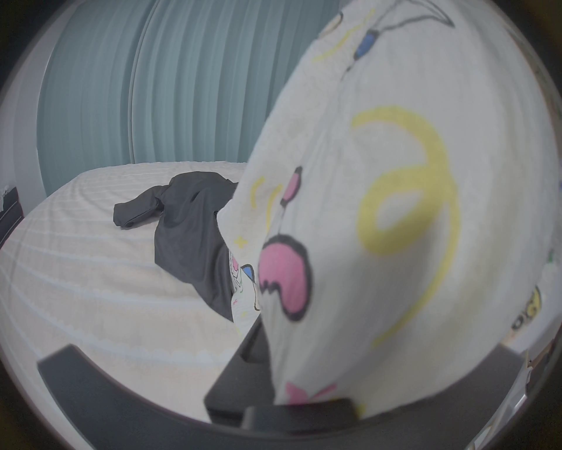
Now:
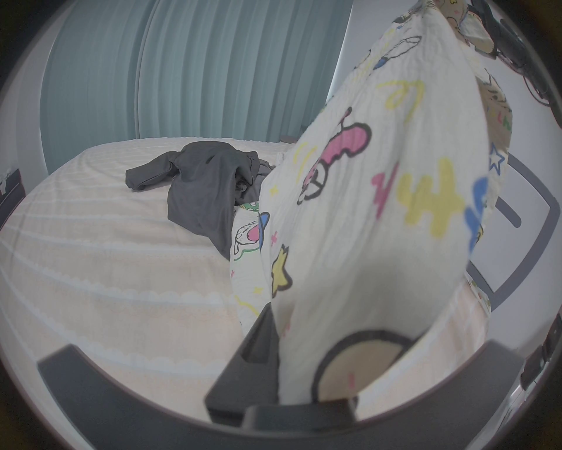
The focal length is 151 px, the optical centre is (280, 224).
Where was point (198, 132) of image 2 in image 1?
[191, 156]
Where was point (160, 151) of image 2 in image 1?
[149, 183]
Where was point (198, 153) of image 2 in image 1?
[184, 188]
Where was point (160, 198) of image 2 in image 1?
[147, 237]
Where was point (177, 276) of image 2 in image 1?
[165, 332]
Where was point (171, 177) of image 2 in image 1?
[159, 212]
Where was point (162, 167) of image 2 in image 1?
[149, 203]
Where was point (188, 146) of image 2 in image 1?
[176, 179]
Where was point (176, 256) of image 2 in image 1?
[163, 309]
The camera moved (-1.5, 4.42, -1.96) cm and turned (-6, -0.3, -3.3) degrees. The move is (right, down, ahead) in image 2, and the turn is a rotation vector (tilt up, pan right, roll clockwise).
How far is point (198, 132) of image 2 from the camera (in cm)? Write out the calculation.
Same point in image 1: (191, 156)
Lens distortion: too large to triangulate
Depth ≈ 108.9 cm
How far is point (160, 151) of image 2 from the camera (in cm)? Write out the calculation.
Same point in image 1: (149, 183)
Lens distortion: too large to triangulate
Depth ≈ 54.1 cm
